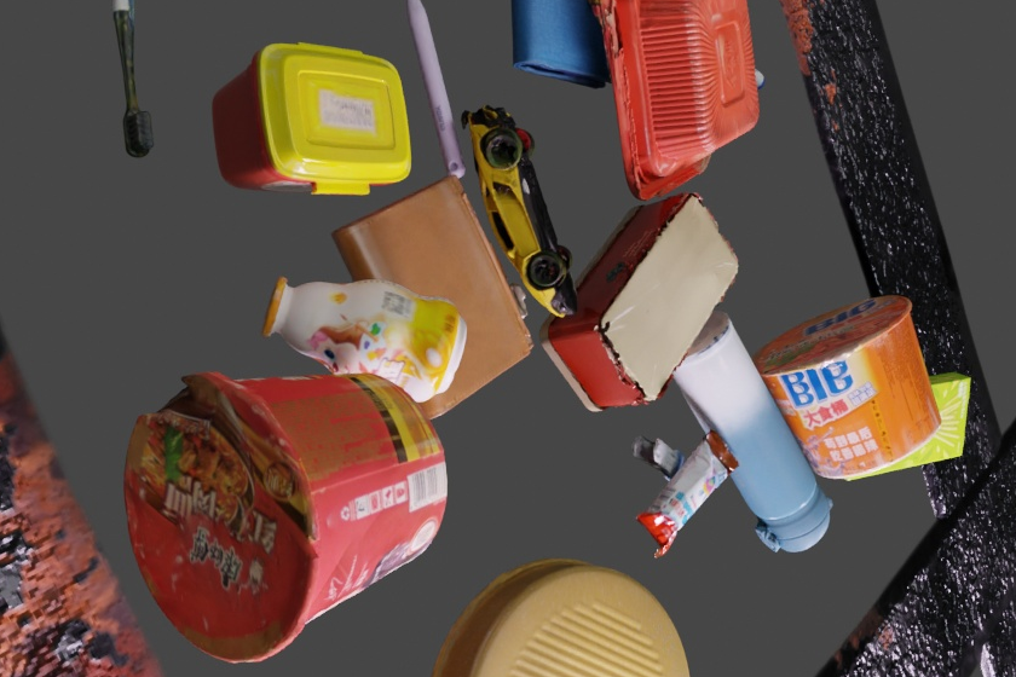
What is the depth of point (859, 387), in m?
0.902
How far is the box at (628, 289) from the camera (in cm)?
83.6
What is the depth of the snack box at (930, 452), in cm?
108.7
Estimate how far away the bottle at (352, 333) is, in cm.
63.5
